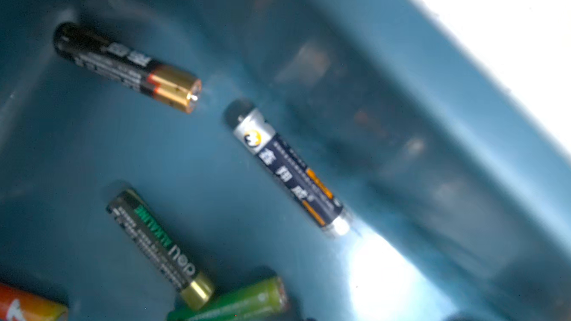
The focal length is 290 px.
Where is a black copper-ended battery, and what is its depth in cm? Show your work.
Location: (111, 60)
Edges: (54, 34), (197, 97)
Span in pixels = √((197 - 54)² + (97 - 34)²) = 156 px
True span ≈ 4.7 cm
Distance = focal length × true span / span in pixels = 290 × 4.7 / 156 = 8.7 cm
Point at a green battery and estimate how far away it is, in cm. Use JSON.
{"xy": [259, 300], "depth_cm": 9.2}
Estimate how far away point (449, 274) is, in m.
0.088
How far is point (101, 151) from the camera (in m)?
0.095
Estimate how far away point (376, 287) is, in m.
0.093
